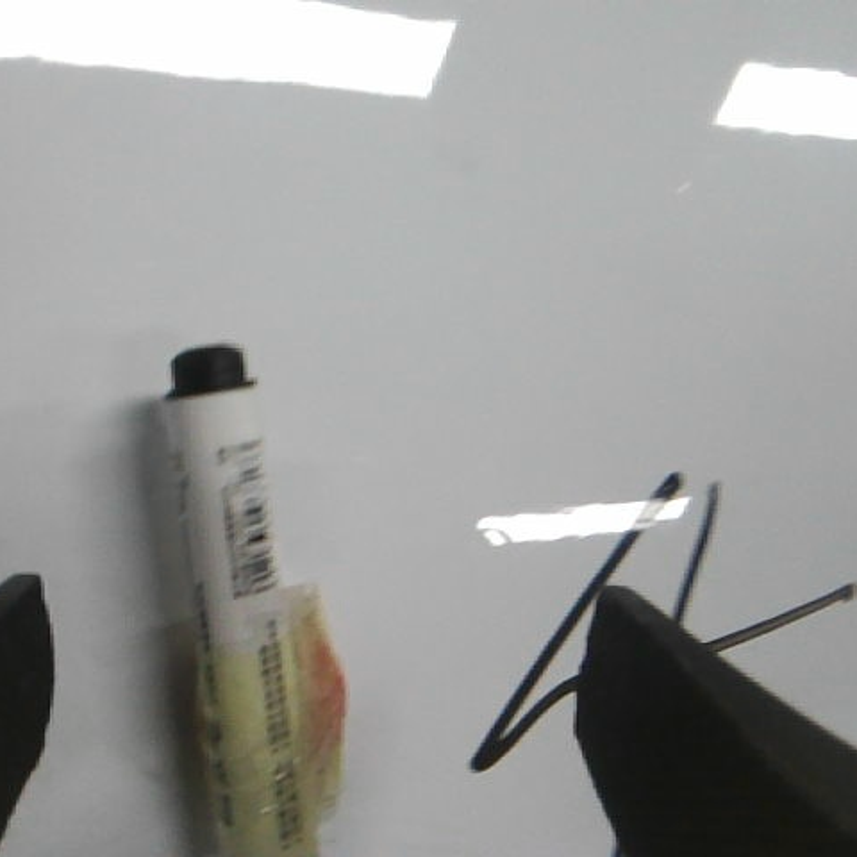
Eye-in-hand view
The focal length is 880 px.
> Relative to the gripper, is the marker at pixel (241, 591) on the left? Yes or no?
Yes.
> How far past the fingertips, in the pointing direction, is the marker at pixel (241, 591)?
32 mm in the pointing direction.
